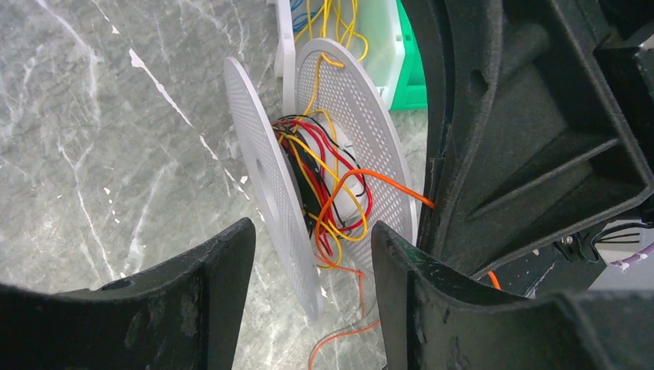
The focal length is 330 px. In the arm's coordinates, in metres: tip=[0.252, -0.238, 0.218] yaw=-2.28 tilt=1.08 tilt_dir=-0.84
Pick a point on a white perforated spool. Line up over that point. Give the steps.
White perforated spool: pixel (348, 98)
Spot straight below the gripper: (305, 227)
Offset right in the image: about 0.031 m
Offset up in the image: about 0.086 m
Image right, in the arm's axes = (cos(yaw), sin(yaw)) = (cos(-2.28), sin(-2.28)) = (-0.651, -0.759)
Image up, in the arm's axes = (-sin(yaw), cos(yaw)) = (0.759, -0.651)
Move = offset right * image right + offset up * image up = 0.031 * (-0.651, -0.759) + 0.086 * (0.759, -0.651) = (0.045, -0.080) m
Target = tip + move = (0.252, -0.238) + (0.045, -0.080) = (0.297, -0.318) m
Distance to move = sqrt(0.045^2 + (-0.080)^2) = 0.092 m
Lined up before moving (within 0.02 m)? 0.092 >= 0.02, so no
